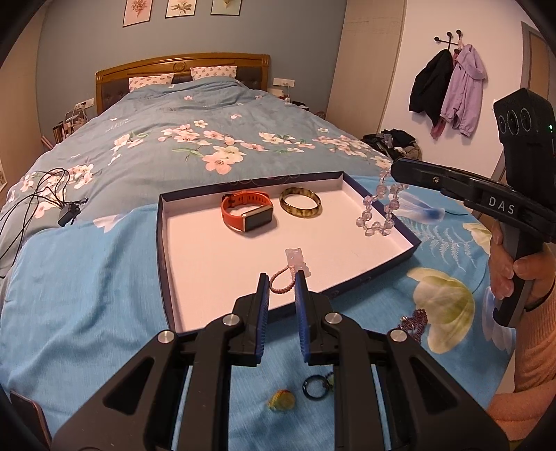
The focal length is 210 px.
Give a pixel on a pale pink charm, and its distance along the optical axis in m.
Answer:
(296, 263), 0.138 m

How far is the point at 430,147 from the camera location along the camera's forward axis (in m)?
1.338

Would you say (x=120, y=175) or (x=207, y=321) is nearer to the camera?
(x=207, y=321)

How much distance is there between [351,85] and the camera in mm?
1919

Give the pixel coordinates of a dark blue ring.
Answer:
(315,385)

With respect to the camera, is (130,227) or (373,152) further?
(373,152)

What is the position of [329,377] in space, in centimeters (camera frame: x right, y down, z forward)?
(4.0, 12.6, 13.9)

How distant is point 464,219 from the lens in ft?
1.225

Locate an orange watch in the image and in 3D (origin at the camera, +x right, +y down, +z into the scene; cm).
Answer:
(247, 215), at (-3.7, -0.9, 24.0)

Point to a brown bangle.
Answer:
(301, 207)

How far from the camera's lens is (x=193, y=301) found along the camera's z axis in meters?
0.177

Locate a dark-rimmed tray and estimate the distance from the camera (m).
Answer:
(166, 278), 0.166 m

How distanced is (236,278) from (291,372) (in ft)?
0.345

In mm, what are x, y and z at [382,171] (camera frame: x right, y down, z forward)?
(367, -191, 700)

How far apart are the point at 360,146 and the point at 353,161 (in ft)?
0.785

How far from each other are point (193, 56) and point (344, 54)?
1661 mm

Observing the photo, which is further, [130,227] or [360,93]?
[360,93]

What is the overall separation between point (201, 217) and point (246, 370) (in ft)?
0.625

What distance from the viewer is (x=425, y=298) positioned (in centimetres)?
20.8

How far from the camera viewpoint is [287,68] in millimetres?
1908

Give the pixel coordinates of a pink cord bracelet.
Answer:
(281, 282)

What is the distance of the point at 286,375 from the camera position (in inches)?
5.47

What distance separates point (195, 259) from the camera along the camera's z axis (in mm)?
213
